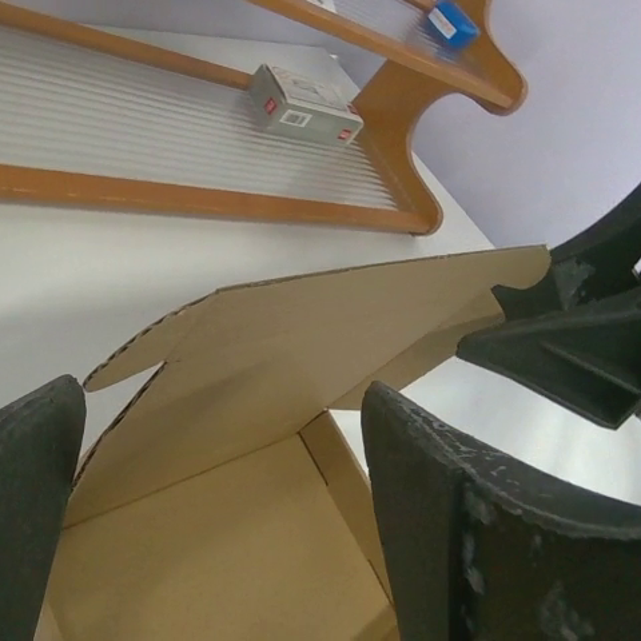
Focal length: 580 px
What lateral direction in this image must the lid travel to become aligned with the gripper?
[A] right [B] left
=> B
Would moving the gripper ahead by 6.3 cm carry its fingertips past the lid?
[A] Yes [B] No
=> A
